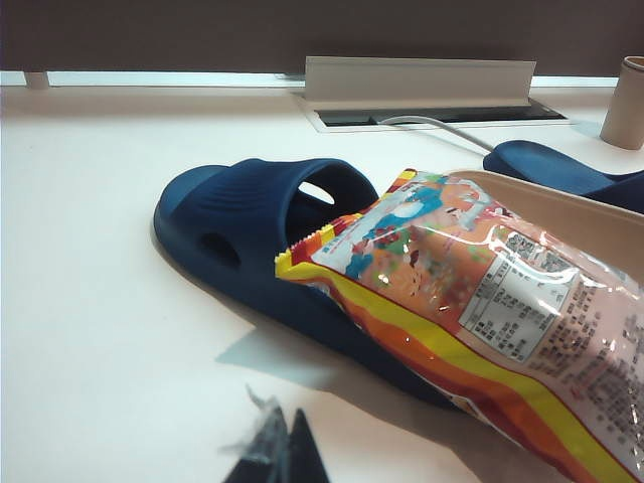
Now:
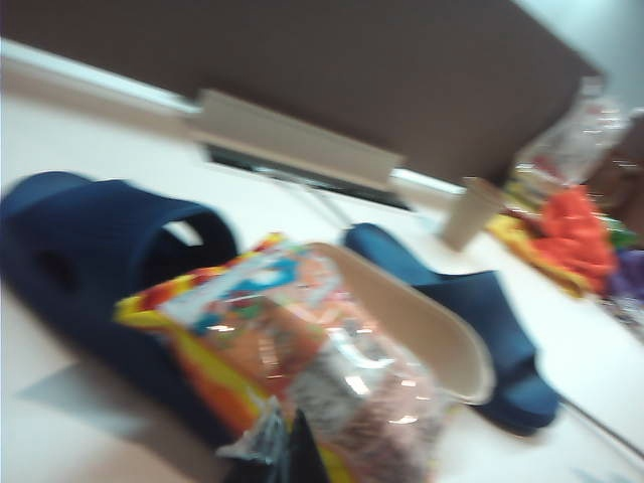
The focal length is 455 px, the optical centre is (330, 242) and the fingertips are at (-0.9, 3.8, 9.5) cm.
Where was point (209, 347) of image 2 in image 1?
[368, 287]
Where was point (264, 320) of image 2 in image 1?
[417, 251]
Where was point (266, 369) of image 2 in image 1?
[432, 301]
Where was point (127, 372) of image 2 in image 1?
[303, 328]
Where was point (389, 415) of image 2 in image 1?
[592, 329]
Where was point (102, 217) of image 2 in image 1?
[243, 191]
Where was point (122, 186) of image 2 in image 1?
[256, 162]
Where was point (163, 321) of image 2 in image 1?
[318, 270]
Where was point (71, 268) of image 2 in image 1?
[231, 242]
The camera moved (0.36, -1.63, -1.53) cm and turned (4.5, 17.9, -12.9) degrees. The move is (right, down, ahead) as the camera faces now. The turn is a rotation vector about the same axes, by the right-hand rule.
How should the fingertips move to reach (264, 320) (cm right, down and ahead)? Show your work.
In image 1: (417, 251)
Lens distortion: small
Without the rotation = (417, 251) rotated by (-4.5, -17.9, 12.9) degrees = (266, 290)
Parallax in y = 290 - 320 = -30 px
Pixels from centre = 290 - 242 = 48 px
Depth = (focal length * move down - pixels from centre * move ahead) / parallax = (455 * (-1.63) - 48 * (-1.53)) / (-30) = (-741.65 - (-73.44)) / (-30) = -668.21 / (-30) = 22.3 cm
Right of the camera = (x - centre x) * depth / focal length = (264 - 330) * 22.3 / 455 = -3.2 cm
Down from the camera = (y - centre y) * depth / focal length = (320 - 242) * 22.3 / 455 = 3.8 cm
From the fingertips = (right, down, depth) - fingertips = (-3.2, 3.8, 22.3) - (-0.9, 3.8, 9.5) = (-2.3, 0.0, 12.8) cm
Between the fingers? no
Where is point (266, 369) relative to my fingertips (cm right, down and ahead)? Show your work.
In image 1: (432, 301)
Lens distortion: small
Without the rotation = (432, 301) rotated by (-4.5, -17.9, 12.9) degrees = (270, 342)
Parallax in y = 342 - 369 = -27 px
Pixels from centre = 342 - 242 = 100 px
Depth = (focal length * move down - pixels from centre * move ahead) / parallax = (455 * (-1.63) - 100 * (-1.53)) / (-27) = (-741.65 - (-153)) / (-27) = -588.65 / (-27) = 21.8 cm
Right of the camera = (x - centre x) * depth / focal length = (266 - 330) * 21.8 / 455 = -3.1 cm
Down from the camera = (y - centre y) * depth / focal length = (369 - 242) * 21.8 / 455 = 6.1 cm
From the fingertips = (right, down, depth) - fingertips = (-3.1, 6.1, 21.8) - (-0.9, 3.8, 9.5) = (-2.2, 2.3, 12.3) cm
Between the fingers? no
